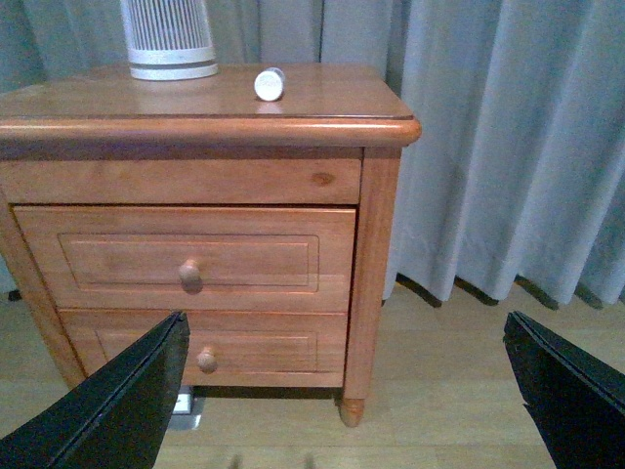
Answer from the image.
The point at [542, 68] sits 67.1 centimeters from the camera.
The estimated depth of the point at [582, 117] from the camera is 70.7 centimeters.
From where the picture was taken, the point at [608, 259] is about 83.7 centimeters away.
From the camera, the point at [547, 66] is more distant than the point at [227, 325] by 15.6 centimeters.
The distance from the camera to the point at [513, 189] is 78.4 centimeters.
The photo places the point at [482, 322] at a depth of 86.3 centimeters.
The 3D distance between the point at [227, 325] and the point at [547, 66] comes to 67.9 centimeters.
